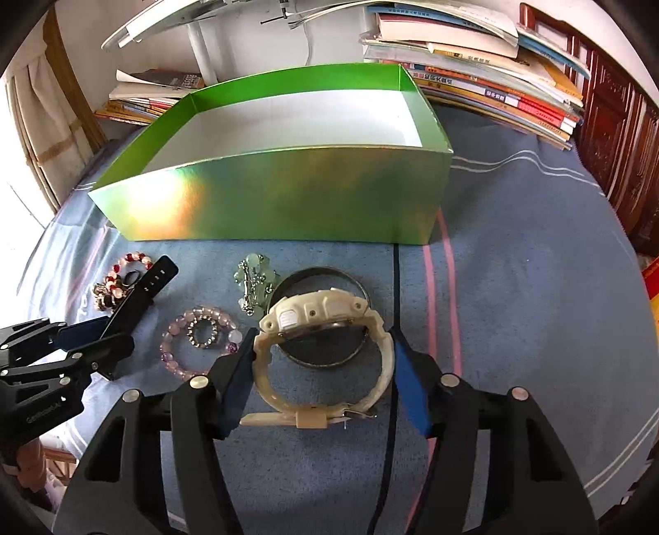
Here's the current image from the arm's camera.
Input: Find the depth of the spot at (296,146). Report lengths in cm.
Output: 11.0
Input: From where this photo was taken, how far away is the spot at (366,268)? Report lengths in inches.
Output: 6.1
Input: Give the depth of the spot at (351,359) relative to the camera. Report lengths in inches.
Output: 5.0
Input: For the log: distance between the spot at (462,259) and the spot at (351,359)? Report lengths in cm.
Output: 9.4
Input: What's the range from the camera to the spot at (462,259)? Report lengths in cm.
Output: 14.7
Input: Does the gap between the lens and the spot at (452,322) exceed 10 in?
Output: No
